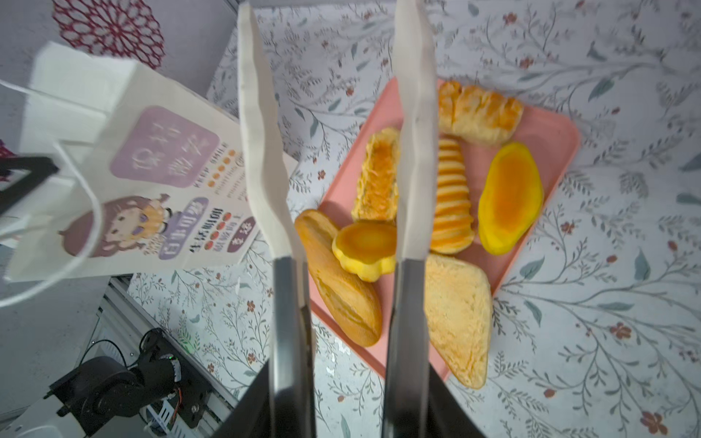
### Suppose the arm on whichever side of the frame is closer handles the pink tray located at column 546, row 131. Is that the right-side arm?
yes

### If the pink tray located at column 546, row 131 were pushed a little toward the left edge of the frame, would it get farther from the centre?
no

